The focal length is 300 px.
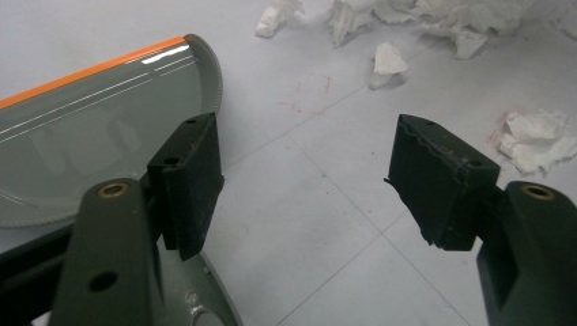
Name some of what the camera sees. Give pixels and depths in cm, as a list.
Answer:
- dustpan (87,136): 20.1 cm

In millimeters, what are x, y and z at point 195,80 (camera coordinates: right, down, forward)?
(-72, -64, 231)

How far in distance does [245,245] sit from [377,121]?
12.9 cm

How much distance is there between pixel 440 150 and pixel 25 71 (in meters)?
0.30

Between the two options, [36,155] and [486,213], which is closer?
[486,213]

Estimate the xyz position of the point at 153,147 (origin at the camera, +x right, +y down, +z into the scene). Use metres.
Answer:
(-0.090, -0.010, 0.198)

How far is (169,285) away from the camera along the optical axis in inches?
5.36

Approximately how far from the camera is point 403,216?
17.7 centimetres

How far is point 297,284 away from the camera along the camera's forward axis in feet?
0.51

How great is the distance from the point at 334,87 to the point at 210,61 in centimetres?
9.8

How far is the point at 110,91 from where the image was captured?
0.22 meters

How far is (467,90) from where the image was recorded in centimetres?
23.8

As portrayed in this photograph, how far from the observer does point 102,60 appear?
0.24 meters

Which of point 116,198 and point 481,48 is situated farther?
point 481,48

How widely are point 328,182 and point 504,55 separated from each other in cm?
21.4

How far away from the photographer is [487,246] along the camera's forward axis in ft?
0.23

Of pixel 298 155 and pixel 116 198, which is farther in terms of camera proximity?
pixel 298 155

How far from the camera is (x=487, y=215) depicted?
0.243ft
